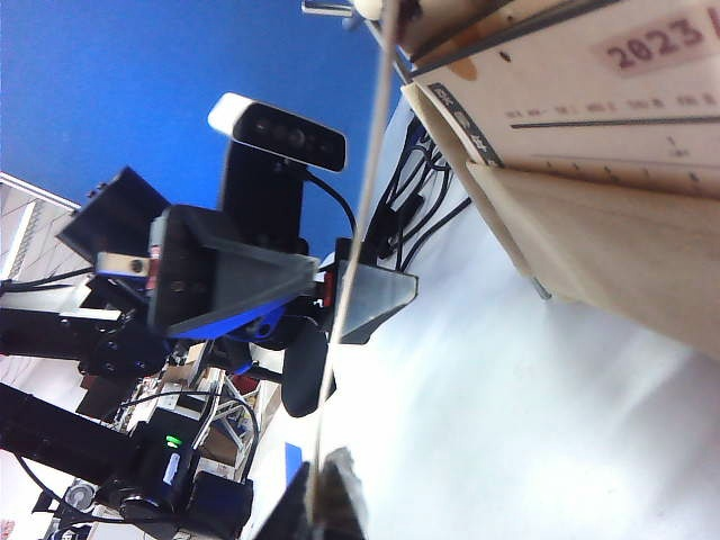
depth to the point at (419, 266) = 16.7 inches
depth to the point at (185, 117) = 20.6 inches
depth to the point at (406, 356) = 14.8 inches
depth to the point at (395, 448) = 13.1 inches
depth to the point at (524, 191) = 6.8 inches
